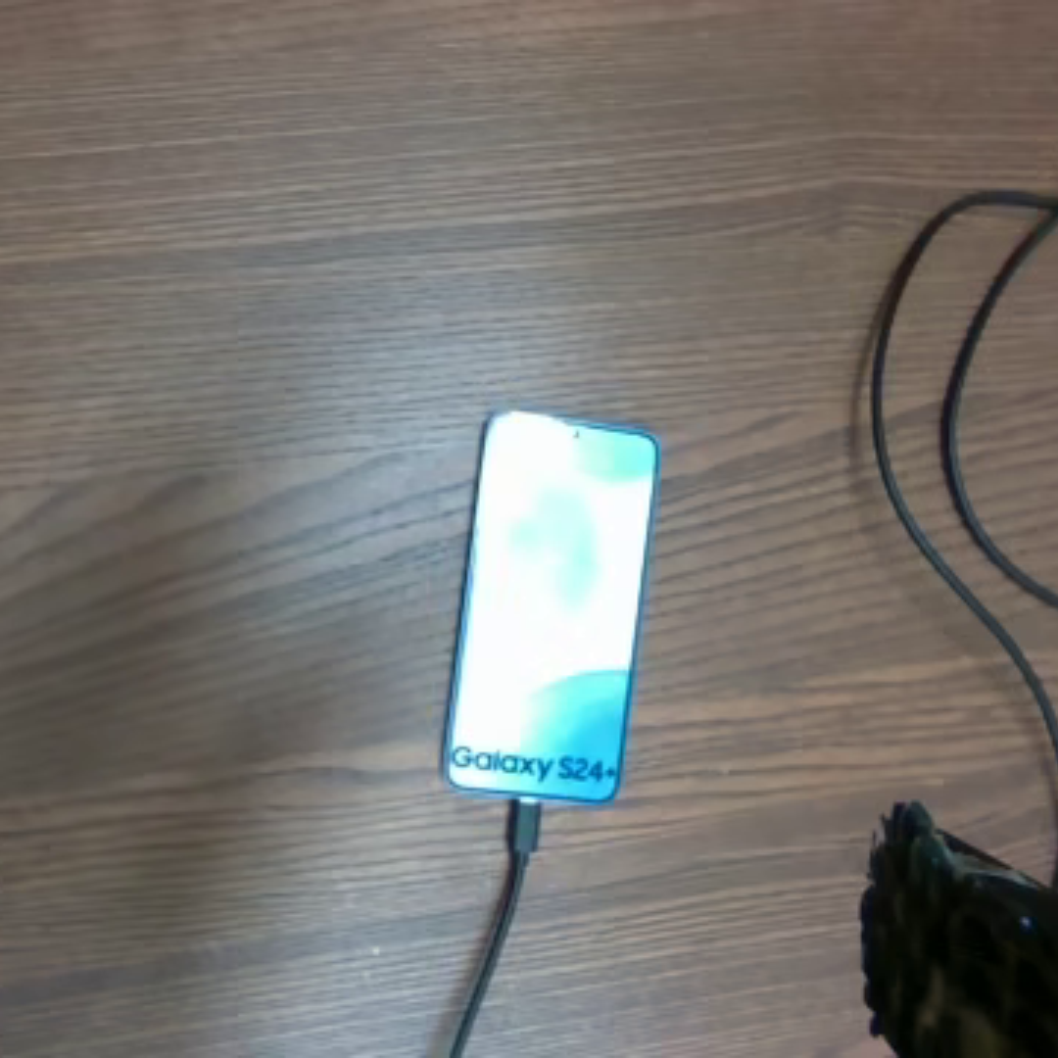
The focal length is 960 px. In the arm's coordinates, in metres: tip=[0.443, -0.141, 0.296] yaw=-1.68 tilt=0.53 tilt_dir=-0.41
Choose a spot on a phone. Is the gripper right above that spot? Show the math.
Phone: pixel (565, 471)
Spot straight below the gripper: (301, 646)
Offset right in the picture: about 0.108 m
Offset up in the picture: about 0.073 m
Picture right, in the arm's axes = (cos(yaw), sin(yaw)) = (cos(-1.68), sin(-1.68)) = (-0.109, -0.994)
Picture up, in the arm's axes = (-sin(yaw), cos(yaw)) = (0.994, -0.109)
Move = offset right * picture right + offset up * picture up = 0.108 * (-0.109, -0.994) + 0.073 * (0.994, -0.109) = (0.061, -0.115) m
Goal = tip + move = (0.443, -0.141) + (0.061, -0.115) = (0.504, -0.256) m
Distance to move = sqrt(0.061^2 + (-0.115)^2) = 0.130 m
Lined up (within 0.02 m)? 0.130 >= 0.02, so no
